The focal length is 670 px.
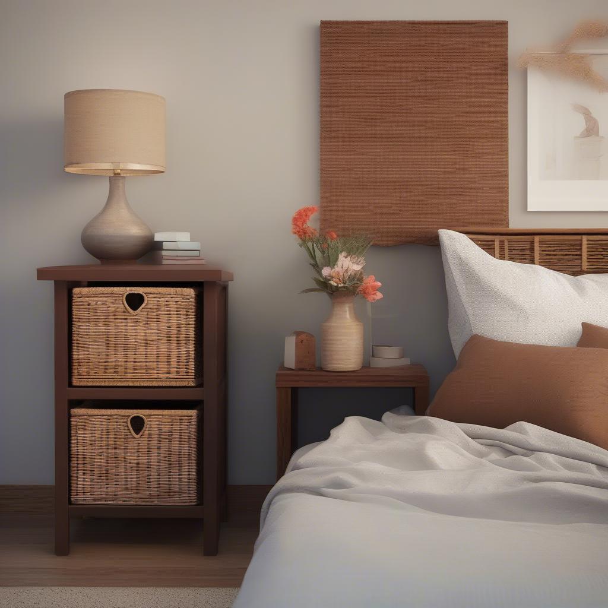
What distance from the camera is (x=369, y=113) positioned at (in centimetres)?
279

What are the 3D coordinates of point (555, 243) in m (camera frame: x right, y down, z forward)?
(1.02, -0.24, 2.71)

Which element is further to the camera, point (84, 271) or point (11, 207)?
point (11, 207)

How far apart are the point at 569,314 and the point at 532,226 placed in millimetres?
635

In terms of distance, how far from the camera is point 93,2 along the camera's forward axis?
2.81 meters

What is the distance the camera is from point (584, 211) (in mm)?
2814

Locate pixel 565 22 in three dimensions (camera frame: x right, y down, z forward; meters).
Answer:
(1.09, -1.18, 2.80)

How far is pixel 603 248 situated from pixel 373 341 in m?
1.01

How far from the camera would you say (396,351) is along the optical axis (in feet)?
8.78

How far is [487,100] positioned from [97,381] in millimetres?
1917

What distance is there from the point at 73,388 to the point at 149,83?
1.31 meters

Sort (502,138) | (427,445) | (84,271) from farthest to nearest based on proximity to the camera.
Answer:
1. (502,138)
2. (84,271)
3. (427,445)

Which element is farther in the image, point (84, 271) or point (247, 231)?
point (247, 231)

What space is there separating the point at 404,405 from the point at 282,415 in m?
0.46

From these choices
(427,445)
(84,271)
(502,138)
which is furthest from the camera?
(502,138)

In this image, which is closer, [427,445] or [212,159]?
[427,445]

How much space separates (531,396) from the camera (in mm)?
1907

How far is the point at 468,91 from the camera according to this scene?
279cm

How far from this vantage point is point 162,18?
2812mm

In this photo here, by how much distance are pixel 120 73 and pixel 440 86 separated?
4.40 feet

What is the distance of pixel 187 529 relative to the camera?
2.68 m

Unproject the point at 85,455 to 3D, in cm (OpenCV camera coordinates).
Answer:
(-78, 54, 239)

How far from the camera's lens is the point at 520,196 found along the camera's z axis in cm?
283
